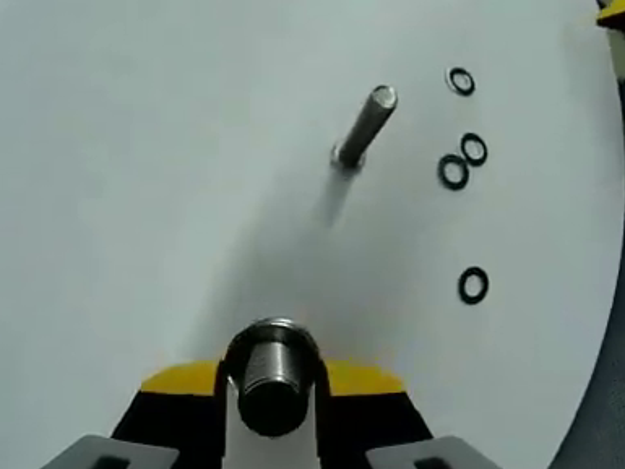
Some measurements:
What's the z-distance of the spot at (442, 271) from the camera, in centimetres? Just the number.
16.3

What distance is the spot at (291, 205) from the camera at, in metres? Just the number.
0.158

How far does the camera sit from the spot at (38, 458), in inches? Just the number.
4.9

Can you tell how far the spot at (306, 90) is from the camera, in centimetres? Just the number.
16.5

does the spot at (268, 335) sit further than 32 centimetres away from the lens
nope

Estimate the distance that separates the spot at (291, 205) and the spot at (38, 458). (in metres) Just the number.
0.221

